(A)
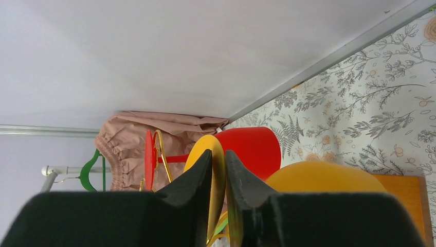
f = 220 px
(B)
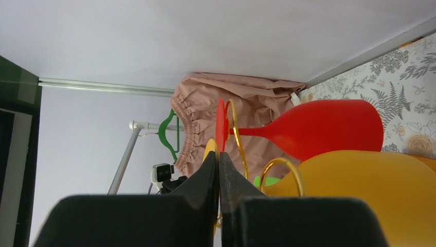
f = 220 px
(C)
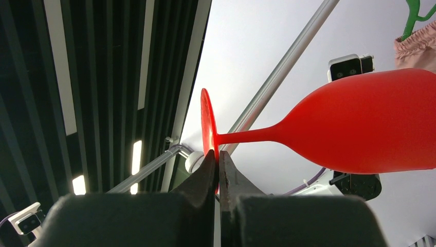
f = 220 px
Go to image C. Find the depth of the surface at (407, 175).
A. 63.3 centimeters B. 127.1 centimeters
A
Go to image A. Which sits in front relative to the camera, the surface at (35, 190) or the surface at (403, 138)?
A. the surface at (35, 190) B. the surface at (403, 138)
B
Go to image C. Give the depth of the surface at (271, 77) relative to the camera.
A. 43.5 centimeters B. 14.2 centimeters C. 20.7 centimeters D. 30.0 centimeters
D
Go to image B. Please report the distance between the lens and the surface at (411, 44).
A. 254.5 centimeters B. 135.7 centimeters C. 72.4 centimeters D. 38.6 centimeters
D
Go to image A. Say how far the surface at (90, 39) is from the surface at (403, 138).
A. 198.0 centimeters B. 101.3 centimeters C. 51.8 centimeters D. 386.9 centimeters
C
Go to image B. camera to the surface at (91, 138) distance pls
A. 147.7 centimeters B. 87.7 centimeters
B
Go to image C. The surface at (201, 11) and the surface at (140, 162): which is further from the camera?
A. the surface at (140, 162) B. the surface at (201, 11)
A
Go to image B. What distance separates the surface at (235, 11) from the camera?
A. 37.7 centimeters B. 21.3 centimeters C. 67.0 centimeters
A
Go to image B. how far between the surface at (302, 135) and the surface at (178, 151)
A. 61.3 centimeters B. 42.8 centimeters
A
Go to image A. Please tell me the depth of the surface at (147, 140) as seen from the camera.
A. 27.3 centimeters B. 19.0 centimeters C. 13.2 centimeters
A
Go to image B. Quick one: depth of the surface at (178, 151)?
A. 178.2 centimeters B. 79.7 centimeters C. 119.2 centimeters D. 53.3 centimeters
B
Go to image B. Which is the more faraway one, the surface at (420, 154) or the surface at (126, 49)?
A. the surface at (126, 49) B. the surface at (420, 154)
A
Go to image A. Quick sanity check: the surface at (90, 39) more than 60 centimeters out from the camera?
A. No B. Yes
A
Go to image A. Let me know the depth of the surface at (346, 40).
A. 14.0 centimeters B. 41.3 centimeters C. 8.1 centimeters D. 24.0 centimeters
B
